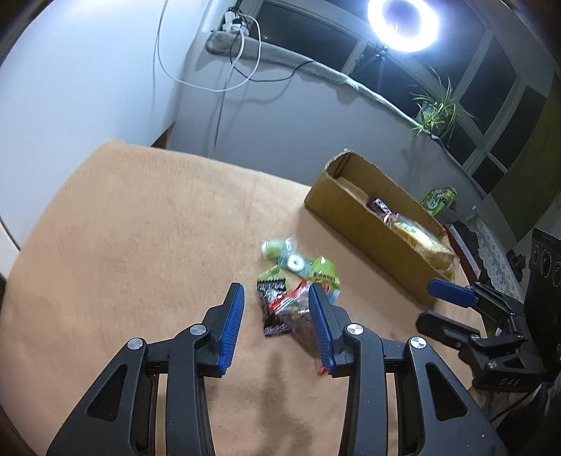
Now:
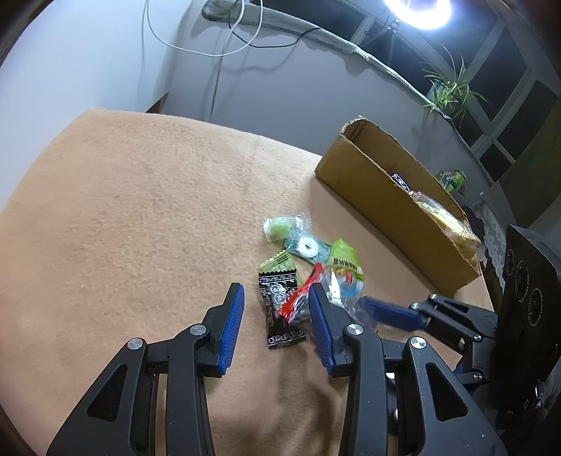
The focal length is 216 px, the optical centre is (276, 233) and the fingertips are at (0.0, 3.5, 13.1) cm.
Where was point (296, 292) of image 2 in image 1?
[285, 295]
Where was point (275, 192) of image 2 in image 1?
[271, 220]
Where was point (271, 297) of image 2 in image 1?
[266, 299]
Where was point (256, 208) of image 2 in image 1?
[256, 233]
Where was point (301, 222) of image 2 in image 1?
[290, 244]
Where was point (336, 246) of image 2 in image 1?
[317, 262]
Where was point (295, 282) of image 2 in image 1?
[284, 288]
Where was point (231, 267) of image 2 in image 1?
[237, 277]
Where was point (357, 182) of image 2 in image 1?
[338, 211]
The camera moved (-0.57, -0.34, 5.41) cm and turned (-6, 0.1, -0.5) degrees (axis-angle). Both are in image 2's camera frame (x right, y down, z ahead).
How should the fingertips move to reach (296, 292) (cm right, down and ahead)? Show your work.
Match in image 1: (285, 295)
Lens distortion: too large to triangulate
Depth ≈ 13.5 cm
Right of the camera = (x - centre x) × depth / focal length = (296 - 276) × 13.5 / 216 = 1.2 cm
Down from the camera = (y - centre y) × depth / focal length = (292 - 233) × 13.5 / 216 = 3.7 cm
From the fingertips = (right, down, depth) - fingertips = (1.2, 3.7, 13.5) - (0.0, 3.5, 13.1) = (1.2, 0.2, 0.4) cm
If I closed now, would that point be between the fingertips? yes
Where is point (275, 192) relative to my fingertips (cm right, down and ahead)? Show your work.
Match in image 1: (271, 220)
Lens distortion: small
Corrected for the turn = (271, 220) rotated by (6, -0.1, 0.5) degrees = (271, 197)
Disparity in y = 197 - 192 = 5 px, too small to triangulate
Depth ≈ 20.2 cm
Right of the camera = (x - centre x) × depth / focal length = (275 - 276) × 20.2 / 216 = -0.1 cm
Down from the camera = (y - centre y) × depth / focal length = (192 - 233) × 20.2 / 216 = -3.8 cm
From the fingertips = (right, down, depth) - fingertips = (-0.1, -3.8, 20.2) - (0.0, 3.5, 13.1) = (-0.1, -7.3, 7.1) cm
If I closed now, would that point be between the fingertips? no
